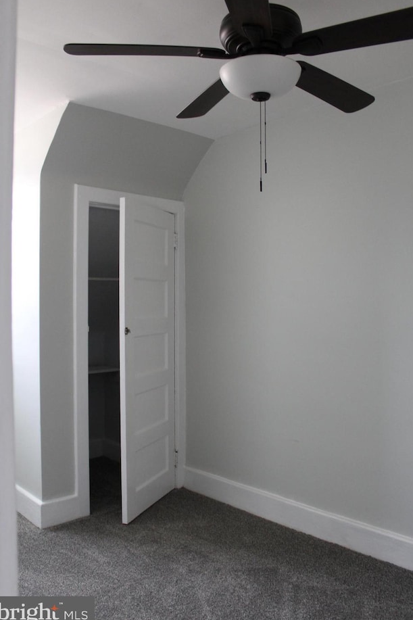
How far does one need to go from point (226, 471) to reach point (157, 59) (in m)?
2.70

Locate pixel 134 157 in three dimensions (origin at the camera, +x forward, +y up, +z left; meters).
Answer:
(3.43, 1.05, 0.50)

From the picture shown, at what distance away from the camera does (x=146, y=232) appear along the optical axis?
11.3 ft

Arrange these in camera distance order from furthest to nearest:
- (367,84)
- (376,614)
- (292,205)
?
(292,205), (367,84), (376,614)

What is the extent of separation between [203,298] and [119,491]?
1583mm

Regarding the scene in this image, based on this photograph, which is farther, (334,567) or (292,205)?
(292,205)

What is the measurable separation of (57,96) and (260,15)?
1.86m

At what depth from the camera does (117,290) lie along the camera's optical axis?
4.62 meters

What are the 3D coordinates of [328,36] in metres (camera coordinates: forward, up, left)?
(1.49, 0.82, -0.37)

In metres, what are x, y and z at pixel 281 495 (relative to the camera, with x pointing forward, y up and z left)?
(3.26, -1.22, -0.49)

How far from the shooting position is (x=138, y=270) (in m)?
3.36

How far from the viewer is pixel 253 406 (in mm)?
3430

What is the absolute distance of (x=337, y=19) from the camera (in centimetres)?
203

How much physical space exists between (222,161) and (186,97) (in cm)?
79

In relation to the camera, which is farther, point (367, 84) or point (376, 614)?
point (367, 84)

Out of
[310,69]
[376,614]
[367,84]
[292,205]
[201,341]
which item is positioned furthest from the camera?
[201,341]

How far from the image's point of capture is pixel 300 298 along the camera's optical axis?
314 cm

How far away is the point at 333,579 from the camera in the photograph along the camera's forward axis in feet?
8.34

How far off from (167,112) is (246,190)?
0.74 m

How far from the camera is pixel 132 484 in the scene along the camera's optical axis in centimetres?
322

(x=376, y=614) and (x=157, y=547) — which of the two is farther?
(x=157, y=547)

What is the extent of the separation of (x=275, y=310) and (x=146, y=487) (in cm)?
150

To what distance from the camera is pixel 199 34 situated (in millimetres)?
2136
